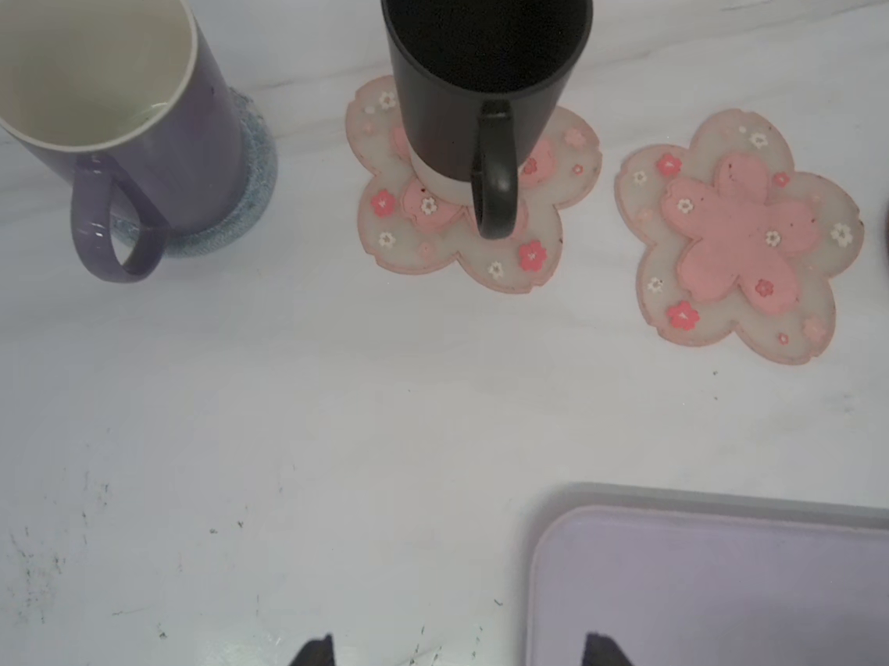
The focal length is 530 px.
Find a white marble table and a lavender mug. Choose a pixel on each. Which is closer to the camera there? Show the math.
White marble table: at (44, 484), depth ≈ 26.2 cm
Lavender mug: at (173, 135), depth ≈ 21.6 cm
Depths: 21.6 < 26.2
Closer: lavender mug
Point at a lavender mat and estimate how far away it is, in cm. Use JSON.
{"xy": [856, 646], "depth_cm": 27.3}
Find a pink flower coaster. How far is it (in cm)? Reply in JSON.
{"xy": [393, 236], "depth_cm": 30.1}
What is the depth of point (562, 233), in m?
0.31
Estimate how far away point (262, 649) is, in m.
0.26
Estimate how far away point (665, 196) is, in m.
0.32
